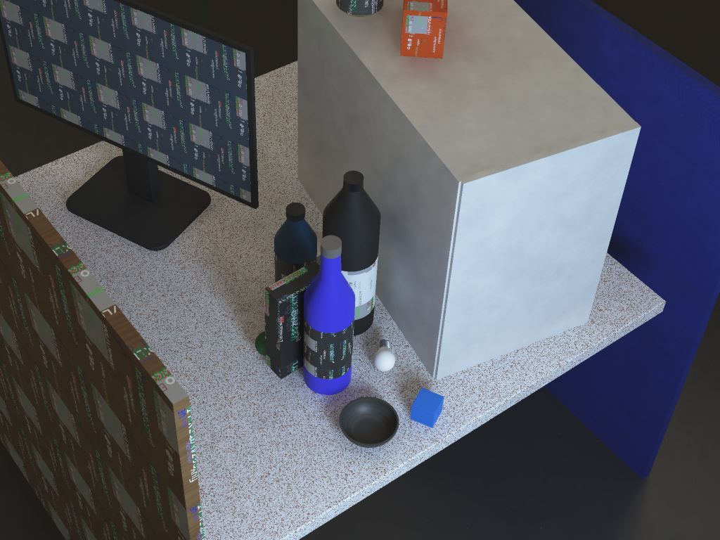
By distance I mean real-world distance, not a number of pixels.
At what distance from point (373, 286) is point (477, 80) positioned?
1.221 feet

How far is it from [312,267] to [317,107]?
328 millimetres

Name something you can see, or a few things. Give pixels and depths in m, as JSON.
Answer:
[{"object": "bowl", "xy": [369, 422], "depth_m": 1.812}, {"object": "cube", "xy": [427, 408], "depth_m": 1.793}]

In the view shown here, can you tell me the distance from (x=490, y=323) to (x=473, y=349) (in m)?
0.057

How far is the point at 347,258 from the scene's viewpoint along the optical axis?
1.799 m

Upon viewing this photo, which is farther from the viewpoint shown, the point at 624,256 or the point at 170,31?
the point at 624,256

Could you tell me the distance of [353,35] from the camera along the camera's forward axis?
5.876 ft

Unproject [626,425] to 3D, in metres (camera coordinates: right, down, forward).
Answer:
(0.565, 0.328, 2.501)

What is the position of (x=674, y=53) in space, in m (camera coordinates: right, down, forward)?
(0.962, -0.663, 3.610)

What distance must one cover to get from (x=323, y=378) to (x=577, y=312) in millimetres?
441

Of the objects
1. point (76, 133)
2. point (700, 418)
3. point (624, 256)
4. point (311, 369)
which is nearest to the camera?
point (311, 369)

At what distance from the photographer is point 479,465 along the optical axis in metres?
2.549

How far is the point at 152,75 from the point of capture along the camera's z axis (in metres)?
1.872

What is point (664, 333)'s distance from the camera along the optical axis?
7.442 feet

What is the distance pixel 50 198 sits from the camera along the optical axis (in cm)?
212.9

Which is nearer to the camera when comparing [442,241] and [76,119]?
[442,241]

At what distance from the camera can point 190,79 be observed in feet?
6.003

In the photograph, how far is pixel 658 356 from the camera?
91.03 inches
